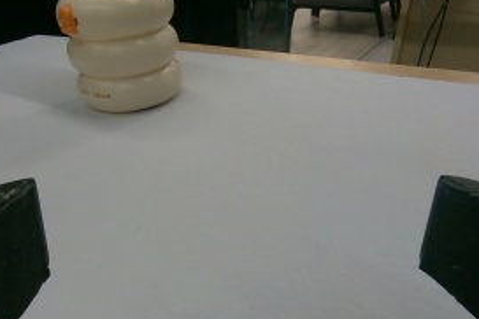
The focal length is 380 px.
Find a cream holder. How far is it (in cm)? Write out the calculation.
Pixel: (123, 44)
Endpoints: (68, 56), (176, 45)
Span in the image = √((176 − 68)² + (56 − 45)²) = 109 px
Physical span ≈ 9.7 cm
Distance = focal length × physical span / span in the image = 380 × 9.7 / 109 = 33.8 cm
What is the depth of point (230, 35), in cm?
160.1
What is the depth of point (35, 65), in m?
0.517
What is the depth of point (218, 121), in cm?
32.8
